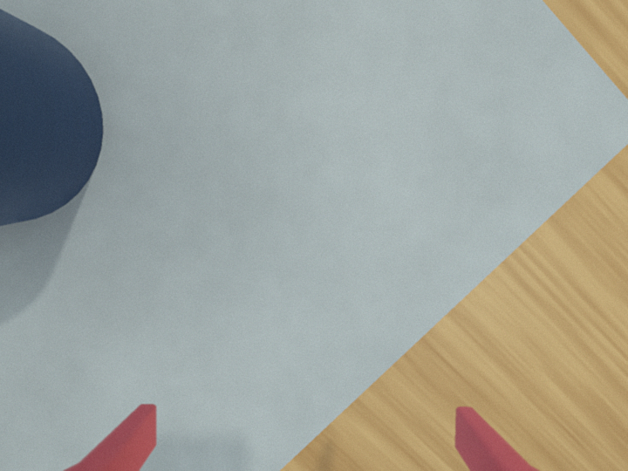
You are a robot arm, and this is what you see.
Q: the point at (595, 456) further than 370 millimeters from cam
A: No.
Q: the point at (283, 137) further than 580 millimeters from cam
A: No.
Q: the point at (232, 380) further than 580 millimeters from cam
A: No.
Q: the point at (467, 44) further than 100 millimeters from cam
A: Yes.
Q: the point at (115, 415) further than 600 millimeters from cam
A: No.
